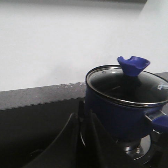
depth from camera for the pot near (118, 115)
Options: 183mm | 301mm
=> 301mm
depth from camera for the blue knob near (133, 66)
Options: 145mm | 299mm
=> 299mm
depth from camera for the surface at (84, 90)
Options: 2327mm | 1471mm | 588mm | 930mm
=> 588mm
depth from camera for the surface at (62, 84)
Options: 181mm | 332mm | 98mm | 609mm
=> 609mm
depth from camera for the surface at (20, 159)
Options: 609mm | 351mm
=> 351mm
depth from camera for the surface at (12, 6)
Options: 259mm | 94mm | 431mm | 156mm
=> 431mm
